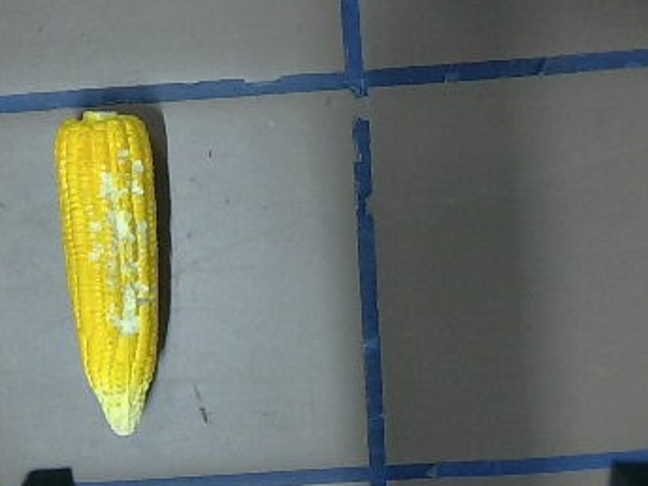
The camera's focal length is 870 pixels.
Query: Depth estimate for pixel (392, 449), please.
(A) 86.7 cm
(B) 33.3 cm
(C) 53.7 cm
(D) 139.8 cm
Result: (C) 53.7 cm
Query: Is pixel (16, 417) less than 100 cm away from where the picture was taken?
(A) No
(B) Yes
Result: (B) Yes
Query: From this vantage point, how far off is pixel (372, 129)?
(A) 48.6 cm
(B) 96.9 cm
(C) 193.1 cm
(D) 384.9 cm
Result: (A) 48.6 cm
